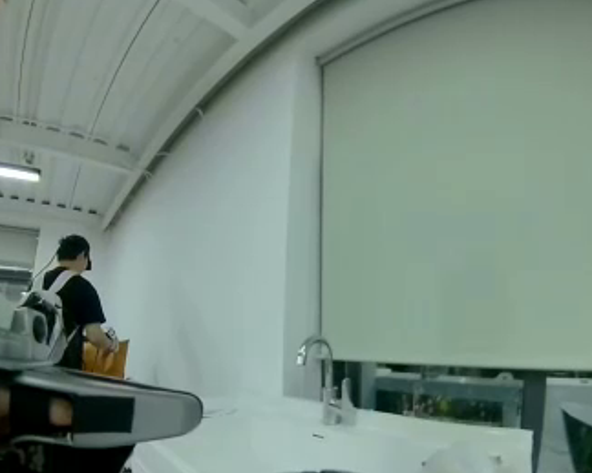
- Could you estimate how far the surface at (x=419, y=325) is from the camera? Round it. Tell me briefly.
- The surface at (x=419, y=325) is at a depth of 78 cm.
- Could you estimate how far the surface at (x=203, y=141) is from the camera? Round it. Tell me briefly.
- The surface at (x=203, y=141) is at a depth of 195 cm.
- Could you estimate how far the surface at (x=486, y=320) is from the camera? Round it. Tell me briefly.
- The surface at (x=486, y=320) is at a depth of 65 cm.
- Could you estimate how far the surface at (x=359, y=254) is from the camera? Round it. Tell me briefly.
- The surface at (x=359, y=254) is at a depth of 102 cm.
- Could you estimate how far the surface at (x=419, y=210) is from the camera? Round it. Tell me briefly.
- The surface at (x=419, y=210) is at a depth of 91 cm.
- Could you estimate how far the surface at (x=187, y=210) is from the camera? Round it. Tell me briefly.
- The surface at (x=187, y=210) is at a depth of 182 cm.
